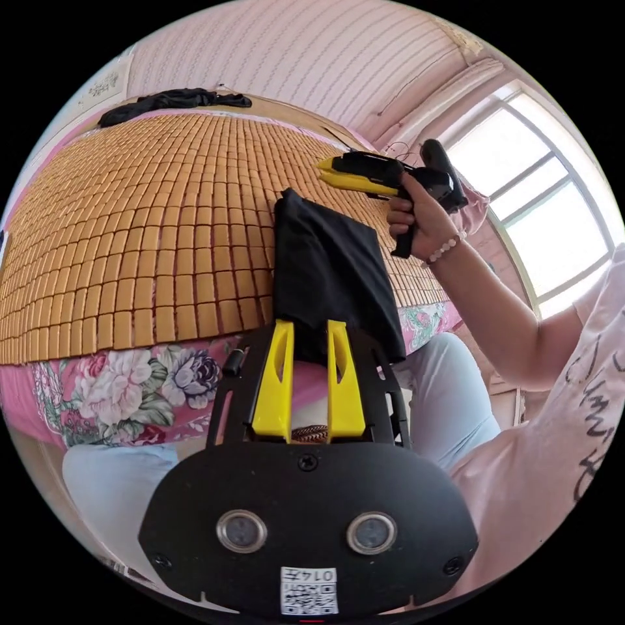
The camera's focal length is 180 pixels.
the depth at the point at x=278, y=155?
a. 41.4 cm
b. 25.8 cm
a
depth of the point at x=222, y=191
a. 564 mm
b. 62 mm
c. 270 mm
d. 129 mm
c
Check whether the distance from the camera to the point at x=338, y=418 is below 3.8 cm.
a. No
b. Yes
a
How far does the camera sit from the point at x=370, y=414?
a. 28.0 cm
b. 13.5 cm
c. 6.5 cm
c
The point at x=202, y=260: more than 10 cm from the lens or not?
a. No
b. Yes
b
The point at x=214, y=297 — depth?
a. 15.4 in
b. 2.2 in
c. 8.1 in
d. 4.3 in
c
